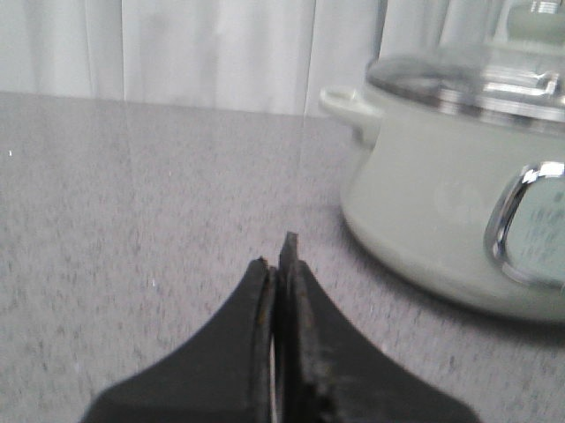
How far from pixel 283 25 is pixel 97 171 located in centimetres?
41.1

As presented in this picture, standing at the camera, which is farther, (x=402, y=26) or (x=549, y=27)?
(x=402, y=26)

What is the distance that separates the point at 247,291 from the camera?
0.10 meters

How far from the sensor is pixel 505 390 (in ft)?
0.80

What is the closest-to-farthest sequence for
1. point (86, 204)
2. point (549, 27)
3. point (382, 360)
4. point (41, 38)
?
1. point (382, 360)
2. point (549, 27)
3. point (86, 204)
4. point (41, 38)

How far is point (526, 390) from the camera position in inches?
9.64

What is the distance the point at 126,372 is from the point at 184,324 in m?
0.04

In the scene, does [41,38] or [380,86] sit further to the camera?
[41,38]

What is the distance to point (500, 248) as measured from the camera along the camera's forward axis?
0.26 metres

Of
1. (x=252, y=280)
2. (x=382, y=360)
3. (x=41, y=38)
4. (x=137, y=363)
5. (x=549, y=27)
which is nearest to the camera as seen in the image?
(x=382, y=360)

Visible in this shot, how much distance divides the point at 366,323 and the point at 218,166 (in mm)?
299

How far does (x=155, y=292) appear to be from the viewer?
29.7 centimetres

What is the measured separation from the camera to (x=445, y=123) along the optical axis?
0.26 m

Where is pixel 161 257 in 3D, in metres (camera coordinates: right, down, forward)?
(-0.094, 0.051, 0.335)

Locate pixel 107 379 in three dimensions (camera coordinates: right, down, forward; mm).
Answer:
(-92, 98, 229)

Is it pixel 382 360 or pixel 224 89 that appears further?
pixel 224 89

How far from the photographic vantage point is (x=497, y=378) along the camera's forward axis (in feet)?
0.83

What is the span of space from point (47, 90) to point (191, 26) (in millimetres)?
280

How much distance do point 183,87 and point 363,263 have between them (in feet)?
1.77

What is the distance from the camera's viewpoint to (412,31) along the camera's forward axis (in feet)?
2.40

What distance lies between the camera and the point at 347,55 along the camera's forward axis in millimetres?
749

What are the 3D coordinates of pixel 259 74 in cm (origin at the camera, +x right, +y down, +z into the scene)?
(-4.2, -20.7, 76.2)

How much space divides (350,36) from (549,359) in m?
0.60
